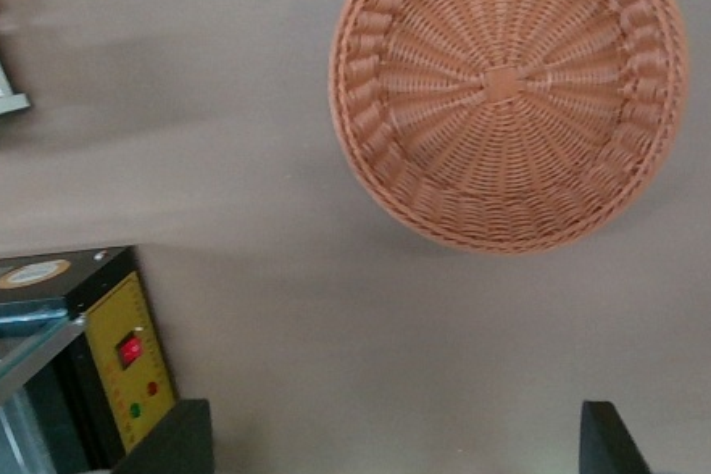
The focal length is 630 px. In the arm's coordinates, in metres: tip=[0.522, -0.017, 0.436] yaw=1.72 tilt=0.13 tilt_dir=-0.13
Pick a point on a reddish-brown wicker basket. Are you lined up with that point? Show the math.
Reddish-brown wicker basket: at (508, 73)
Going straight down, the gripper lands at: (447, 133)
Offset right in the image: about 0.055 m
Offset up in the image: about 0.053 m
Image right, in the arm's axes = (cos(yaw), sin(yaw)) = (cos(1.72), sin(1.72)) = (-0.149, 0.989)
Image up, in the arm's axes = (-sin(yaw), cos(yaw)) = (-0.989, -0.149)
Move = offset right * image right + offset up * image up = 0.055 * (-0.149, 0.989) + 0.053 * (-0.989, -0.149) = (-0.061, 0.046) m
New position = tip + move = (0.522, -0.017) + (-0.061, 0.046) = (0.461, 0.029) m
Distance to move = sqrt((-0.061)^2 + 0.046^2) = 0.076 m
Lined up (within 0.02 m)? 0.076 >= 0.02, so no
